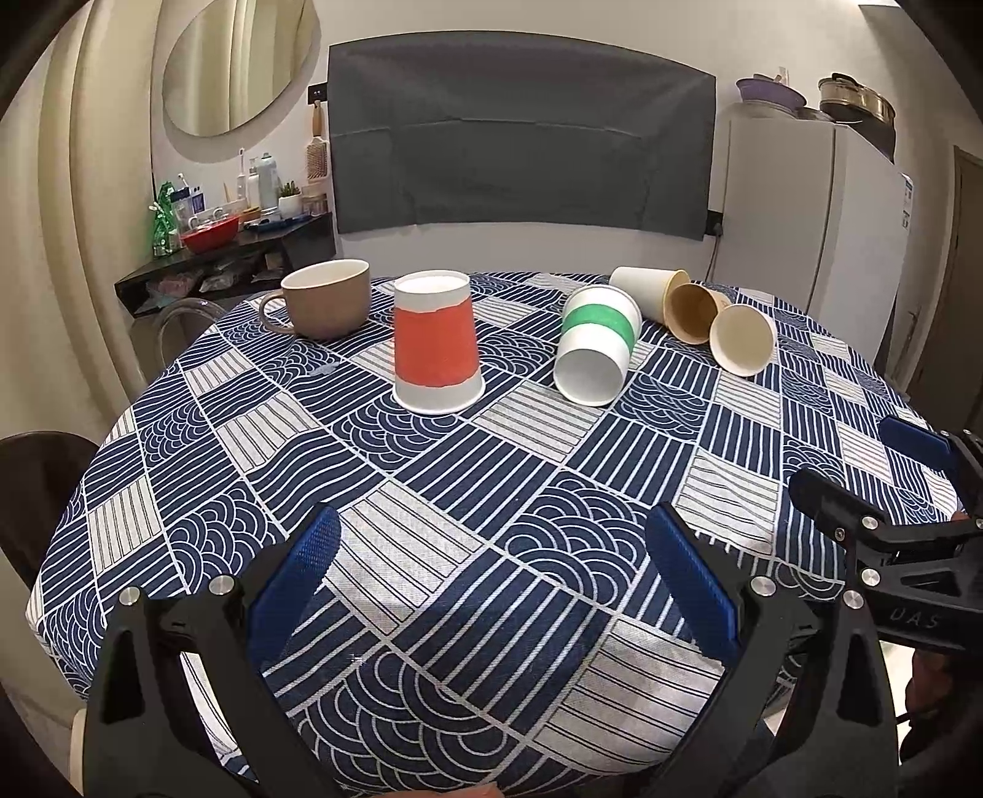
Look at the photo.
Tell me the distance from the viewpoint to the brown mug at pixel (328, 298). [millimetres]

Roughly 340 millimetres from the viewpoint.

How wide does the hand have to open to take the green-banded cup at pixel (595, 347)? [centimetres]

About 5.6 centimetres.

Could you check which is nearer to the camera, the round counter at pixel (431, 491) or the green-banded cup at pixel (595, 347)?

The round counter.

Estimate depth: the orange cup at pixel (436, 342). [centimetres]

25.3 centimetres, roughly.

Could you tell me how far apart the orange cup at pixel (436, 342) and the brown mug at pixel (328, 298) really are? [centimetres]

Estimated: 16.2 centimetres.

